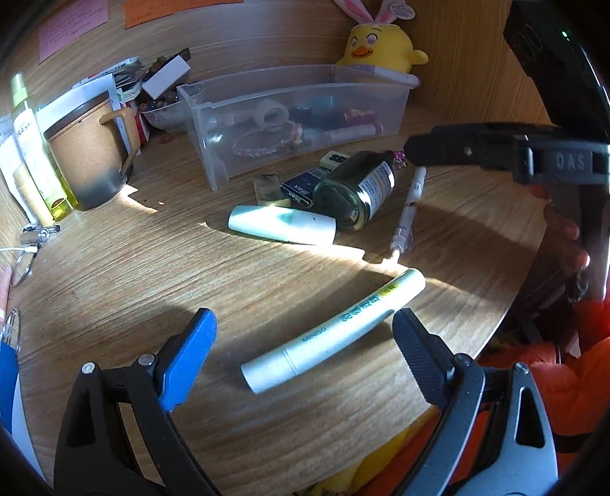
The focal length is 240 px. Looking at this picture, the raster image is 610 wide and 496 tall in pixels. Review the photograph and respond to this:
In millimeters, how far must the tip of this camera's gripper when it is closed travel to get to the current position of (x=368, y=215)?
70

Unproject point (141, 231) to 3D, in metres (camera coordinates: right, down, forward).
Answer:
(-0.136, -0.013, 0.160)

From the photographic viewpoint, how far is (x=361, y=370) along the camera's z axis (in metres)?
0.103

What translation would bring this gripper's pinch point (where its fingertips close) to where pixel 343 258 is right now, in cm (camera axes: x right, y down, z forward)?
(2.4, -2.7, 1.6)

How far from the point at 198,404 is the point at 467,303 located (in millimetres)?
167

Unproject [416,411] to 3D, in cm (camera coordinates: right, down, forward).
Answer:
(5.5, 8.2, 8.6)

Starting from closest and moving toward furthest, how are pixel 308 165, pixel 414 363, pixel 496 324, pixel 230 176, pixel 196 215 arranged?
1. pixel 414 363
2. pixel 496 324
3. pixel 196 215
4. pixel 230 176
5. pixel 308 165

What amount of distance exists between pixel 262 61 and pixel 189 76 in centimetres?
14.1

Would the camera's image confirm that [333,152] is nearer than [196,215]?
No

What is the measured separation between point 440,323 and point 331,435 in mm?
86

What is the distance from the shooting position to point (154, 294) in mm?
126

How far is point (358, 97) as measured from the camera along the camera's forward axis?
20.1 centimetres

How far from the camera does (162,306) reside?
0.121 m

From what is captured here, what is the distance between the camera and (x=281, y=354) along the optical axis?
0.310ft

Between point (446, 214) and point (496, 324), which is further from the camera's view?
point (446, 214)

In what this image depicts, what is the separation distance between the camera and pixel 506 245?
6.09 inches

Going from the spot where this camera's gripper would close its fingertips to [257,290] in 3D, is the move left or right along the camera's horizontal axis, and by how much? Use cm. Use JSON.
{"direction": "left", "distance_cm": 2.7}

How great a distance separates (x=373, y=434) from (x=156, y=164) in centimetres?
32.1

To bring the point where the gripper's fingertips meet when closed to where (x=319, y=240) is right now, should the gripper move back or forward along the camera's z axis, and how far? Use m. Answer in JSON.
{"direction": "forward", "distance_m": 0.020}

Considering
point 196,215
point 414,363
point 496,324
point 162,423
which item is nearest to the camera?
point 162,423

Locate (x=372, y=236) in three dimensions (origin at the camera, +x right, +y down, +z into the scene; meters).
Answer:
(0.047, -0.007, 0.159)

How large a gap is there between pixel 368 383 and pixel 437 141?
0.128 meters

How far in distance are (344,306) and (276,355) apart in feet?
0.159

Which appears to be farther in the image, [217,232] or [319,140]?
[319,140]

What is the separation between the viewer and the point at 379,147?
0.813ft

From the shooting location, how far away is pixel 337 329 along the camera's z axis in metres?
0.102

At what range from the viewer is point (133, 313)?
0.116 m
